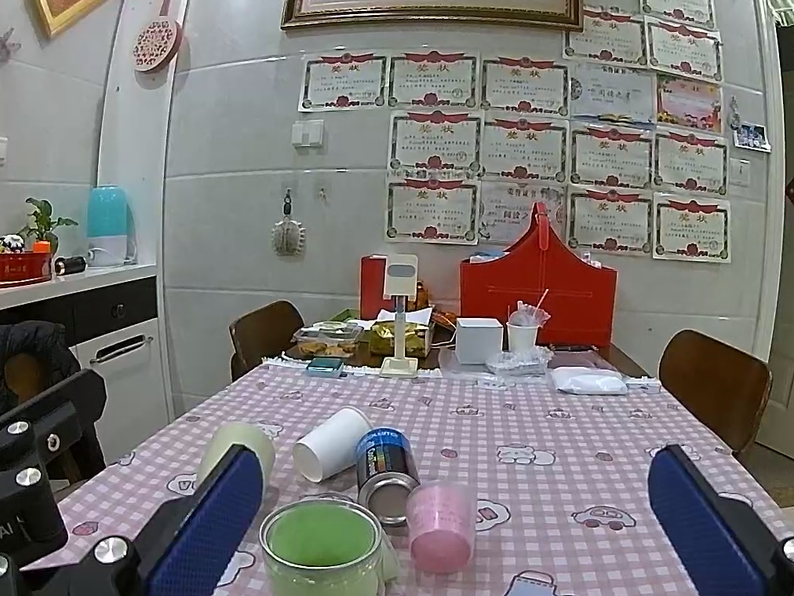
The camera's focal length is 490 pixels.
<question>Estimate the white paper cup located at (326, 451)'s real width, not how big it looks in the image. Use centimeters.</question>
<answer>5.9 cm wide.</answer>
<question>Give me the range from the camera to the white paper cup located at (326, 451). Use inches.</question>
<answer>I'd say 20.6 in.</answer>
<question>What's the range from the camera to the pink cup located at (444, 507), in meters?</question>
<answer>Estimated at 0.405 m.</answer>
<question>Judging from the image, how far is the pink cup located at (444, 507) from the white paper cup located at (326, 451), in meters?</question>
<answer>The distance is about 0.182 m.</answer>
